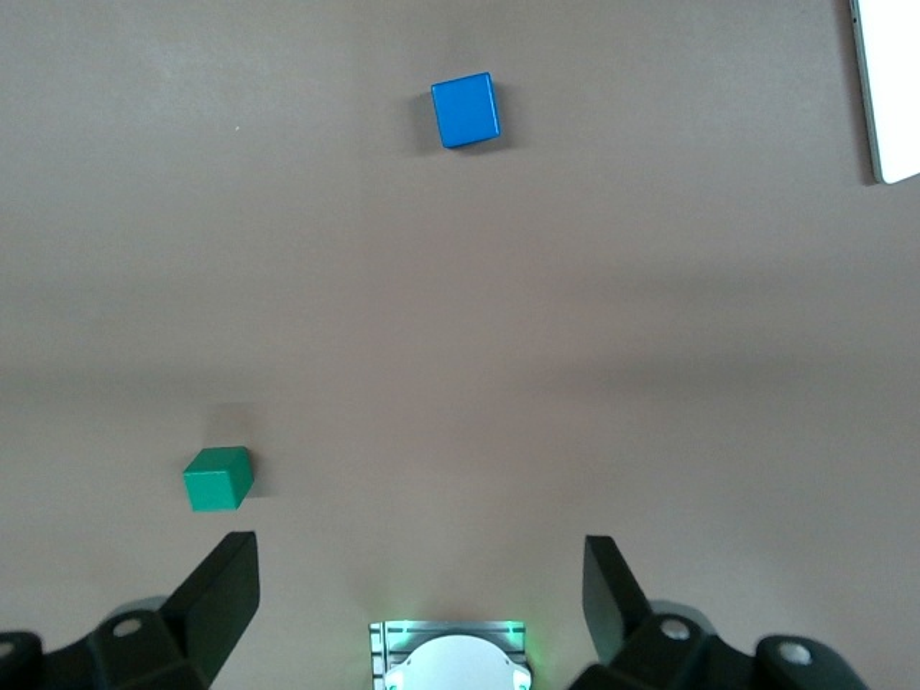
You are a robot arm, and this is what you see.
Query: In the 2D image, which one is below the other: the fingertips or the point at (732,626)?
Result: the point at (732,626)
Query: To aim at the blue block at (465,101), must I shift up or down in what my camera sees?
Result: up
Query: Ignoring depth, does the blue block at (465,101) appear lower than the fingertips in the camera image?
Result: no
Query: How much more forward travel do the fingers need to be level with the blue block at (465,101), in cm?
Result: around 32 cm
